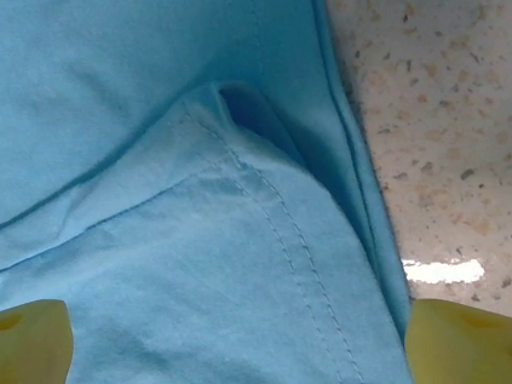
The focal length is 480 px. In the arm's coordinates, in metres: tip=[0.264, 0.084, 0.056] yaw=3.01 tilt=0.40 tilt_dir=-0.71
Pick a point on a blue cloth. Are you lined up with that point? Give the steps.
Blue cloth: at (47, 9)
Where the gripper would land: (291, 228)
Error right in the image ≈ -0.077 m
Error up in the image ≈ 0.062 m
Image right, in the arm's axes = (cos(yaw), sin(yaw)) = (cos(3.01), sin(3.01)) = (-0.991, 0.131)
Image up, in the arm's axes = (-sin(yaw), cos(yaw)) = (-0.131, -0.991)
Move = error right × image right + error up × image up = -0.077 × (-0.991, 0.131) + 0.062 × (-0.131, -0.991) = (0.068, -0.072) m
Target = tip + move = (0.264, 0.084) + (0.068, -0.072) = (0.332, 0.012) m
Distance to move = √(0.068² + (-0.072)²) = 0.099 m
Lined up (within 0.02 m)? 0.099 ≥ 0.02, so no
